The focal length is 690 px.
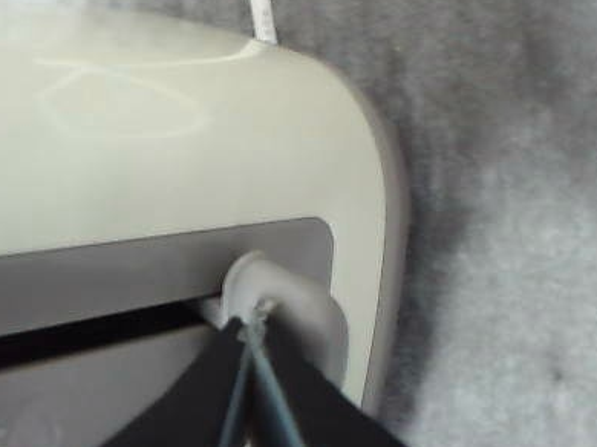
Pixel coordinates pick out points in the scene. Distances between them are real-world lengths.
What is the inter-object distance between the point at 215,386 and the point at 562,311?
0.106 m

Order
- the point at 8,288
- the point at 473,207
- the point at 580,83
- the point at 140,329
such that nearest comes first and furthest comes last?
the point at 8,288 → the point at 140,329 → the point at 580,83 → the point at 473,207

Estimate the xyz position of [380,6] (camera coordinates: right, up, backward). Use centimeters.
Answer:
(2.4, 6.4, -20.4)

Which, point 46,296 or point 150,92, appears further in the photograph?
point 150,92

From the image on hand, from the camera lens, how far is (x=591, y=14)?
0.522 ft

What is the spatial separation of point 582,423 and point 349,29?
0.127 m

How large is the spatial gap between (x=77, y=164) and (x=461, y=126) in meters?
0.106

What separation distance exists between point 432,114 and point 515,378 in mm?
74

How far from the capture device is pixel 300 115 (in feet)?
0.554

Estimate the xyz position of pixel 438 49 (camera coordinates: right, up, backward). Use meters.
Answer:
(0.038, 0.048, -0.190)

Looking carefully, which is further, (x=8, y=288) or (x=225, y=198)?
(x=225, y=198)

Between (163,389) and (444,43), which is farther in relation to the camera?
(444,43)

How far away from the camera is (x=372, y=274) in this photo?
18.0 cm

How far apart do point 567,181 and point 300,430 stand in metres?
0.108

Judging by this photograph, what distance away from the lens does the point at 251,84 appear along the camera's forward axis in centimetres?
16.6

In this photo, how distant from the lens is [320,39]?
223 mm

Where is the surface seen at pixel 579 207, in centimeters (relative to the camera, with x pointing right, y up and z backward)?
(6.6, 0.4, -16.6)

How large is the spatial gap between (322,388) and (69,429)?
0.192 feet

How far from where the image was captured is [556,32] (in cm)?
16.5

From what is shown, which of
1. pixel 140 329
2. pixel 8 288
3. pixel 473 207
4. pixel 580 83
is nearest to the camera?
pixel 8 288

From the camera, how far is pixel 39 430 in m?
0.128

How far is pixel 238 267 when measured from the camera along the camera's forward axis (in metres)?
0.146

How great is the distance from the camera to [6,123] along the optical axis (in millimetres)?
121
